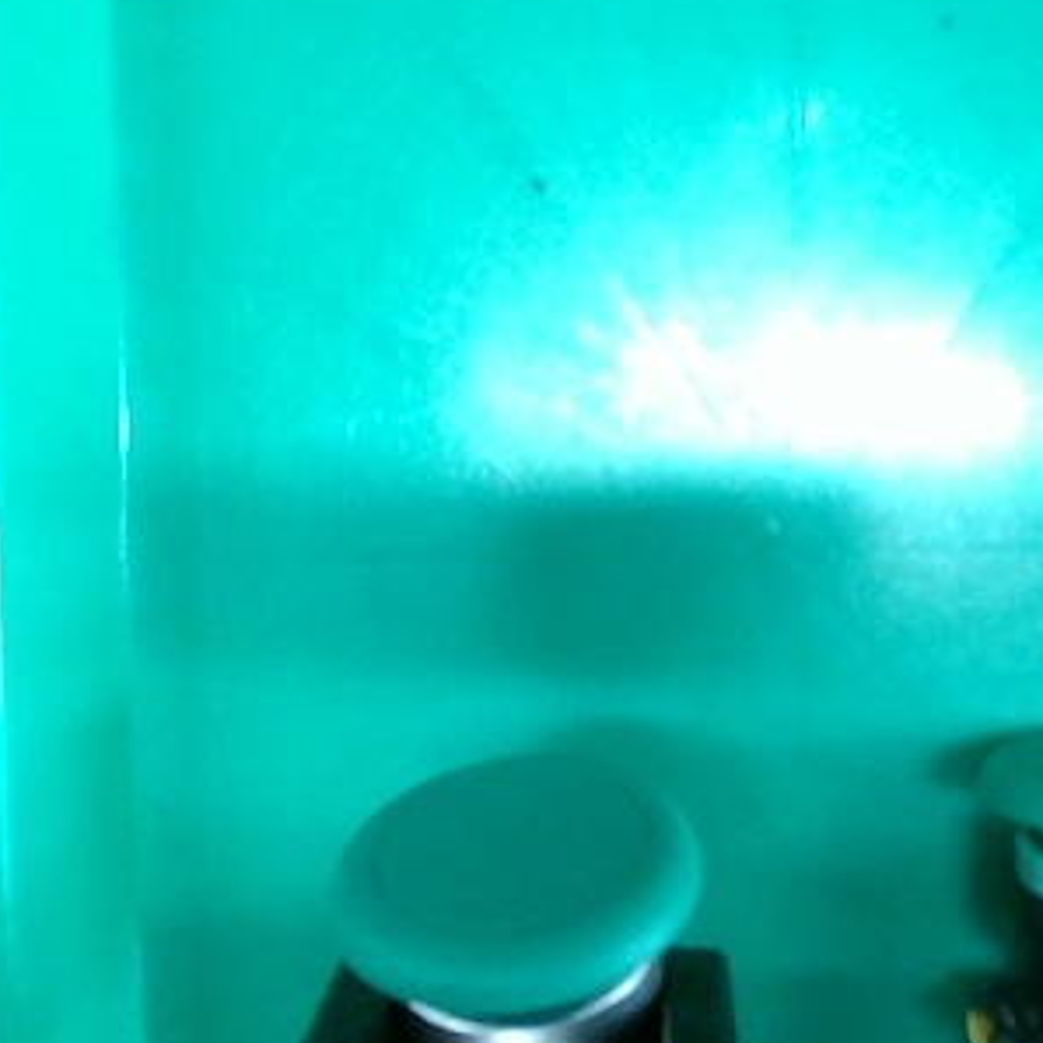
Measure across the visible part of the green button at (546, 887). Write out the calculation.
Actual size ≈ 3.7 cm
Edges: (334, 887), (698, 887)
Size in the image = 698 - 334 = 364 px
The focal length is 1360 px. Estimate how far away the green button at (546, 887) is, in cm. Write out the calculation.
Depth = focal length · actual size / size in the image = 1360 · 3.7 / 364 = 13.8 cm
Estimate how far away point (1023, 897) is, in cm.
18.9
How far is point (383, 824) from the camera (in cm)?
14.5
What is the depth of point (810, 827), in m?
0.208
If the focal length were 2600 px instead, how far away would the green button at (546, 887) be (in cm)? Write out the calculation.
Depth = focal length · actual size / size in the image = 2600 · 3.7 / 364 = 26.4 cm
